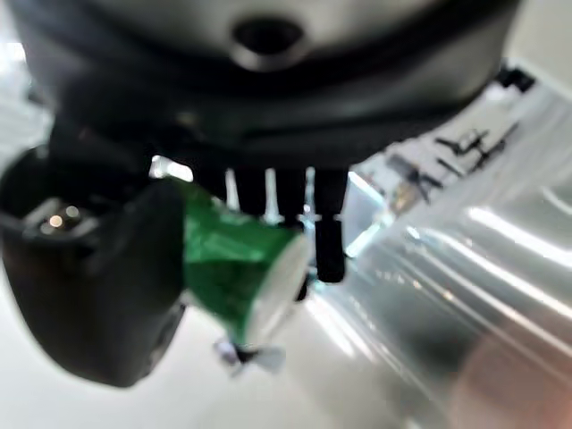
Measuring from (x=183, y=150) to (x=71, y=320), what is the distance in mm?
48

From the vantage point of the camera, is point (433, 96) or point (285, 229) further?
point (285, 229)

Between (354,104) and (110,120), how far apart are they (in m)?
0.06

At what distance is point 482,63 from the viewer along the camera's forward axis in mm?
61

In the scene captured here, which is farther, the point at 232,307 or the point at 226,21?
the point at 232,307

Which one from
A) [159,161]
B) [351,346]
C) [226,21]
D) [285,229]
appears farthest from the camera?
[351,346]

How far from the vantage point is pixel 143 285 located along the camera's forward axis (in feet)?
0.23

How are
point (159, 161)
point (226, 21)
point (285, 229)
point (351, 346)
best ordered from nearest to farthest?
point (226, 21)
point (159, 161)
point (285, 229)
point (351, 346)

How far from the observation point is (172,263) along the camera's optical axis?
0.250 ft

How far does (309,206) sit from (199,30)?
97mm

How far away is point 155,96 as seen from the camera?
5.7cm

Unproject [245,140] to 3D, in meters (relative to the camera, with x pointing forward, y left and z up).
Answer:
(0.066, 0.010, 0.020)

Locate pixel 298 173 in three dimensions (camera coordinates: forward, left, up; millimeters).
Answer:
(121, -6, 22)

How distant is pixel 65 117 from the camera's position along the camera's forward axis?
0.06 meters

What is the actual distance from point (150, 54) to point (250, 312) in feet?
0.28

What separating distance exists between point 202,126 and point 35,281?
4.9 cm

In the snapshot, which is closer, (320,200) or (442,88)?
(442,88)

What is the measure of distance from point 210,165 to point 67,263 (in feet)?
0.13

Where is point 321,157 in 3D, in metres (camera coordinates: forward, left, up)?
(0.075, -0.010, 0.018)

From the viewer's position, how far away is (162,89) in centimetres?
5.6

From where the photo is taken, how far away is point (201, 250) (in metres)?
0.10

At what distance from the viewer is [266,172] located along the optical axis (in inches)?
4.70

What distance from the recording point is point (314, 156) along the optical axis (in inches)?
2.90
